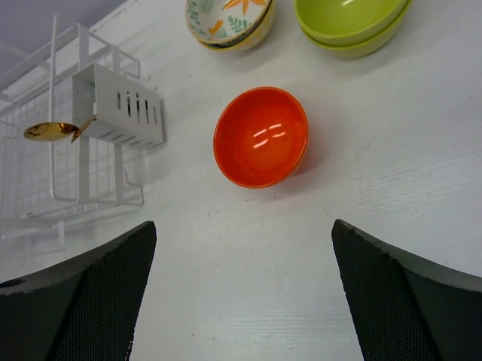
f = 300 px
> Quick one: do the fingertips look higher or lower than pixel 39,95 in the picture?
lower
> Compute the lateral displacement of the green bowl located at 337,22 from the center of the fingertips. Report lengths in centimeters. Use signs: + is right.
+10.2
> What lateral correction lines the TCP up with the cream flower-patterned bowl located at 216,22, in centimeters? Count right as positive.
-4.0
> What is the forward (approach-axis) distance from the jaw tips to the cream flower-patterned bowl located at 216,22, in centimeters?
34.1
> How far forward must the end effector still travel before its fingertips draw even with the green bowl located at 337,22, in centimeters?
27.0
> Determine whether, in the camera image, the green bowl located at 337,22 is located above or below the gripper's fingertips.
above
